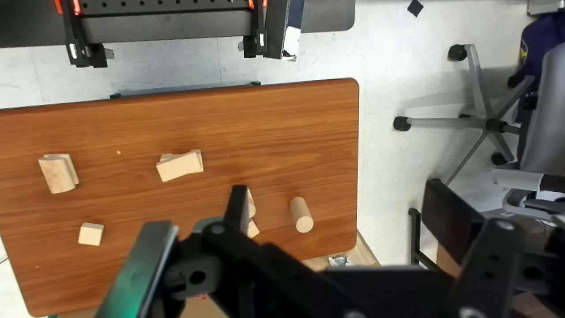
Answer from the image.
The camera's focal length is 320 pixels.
which of the point at (428, 126) and the point at (262, 112) does the camera see from farther away
[A] the point at (262, 112)
[B] the point at (428, 126)
[B] the point at (428, 126)
Which of the two, the point at (463, 198) or the point at (324, 24), is further from the camera?
[A] the point at (463, 198)
[B] the point at (324, 24)
[A] the point at (463, 198)
Between the point at (146, 175) and the point at (199, 70), how much farther out is the latter?
[A] 1.82 metres
[B] 0.71 metres
[C] 1.13 metres
[B] 0.71 metres
What's the depth to the point at (313, 53)?
[A] 0.71 metres
[B] 1.29 metres
[C] 0.39 metres
[D] 2.34 metres
[B] 1.29 metres
Any idea how far the point at (428, 126) is from the point at (199, 70)?
[A] 1.01 metres
[B] 0.65 metres
[C] 0.42 metres
[D] 0.27 metres
[A] 1.01 metres
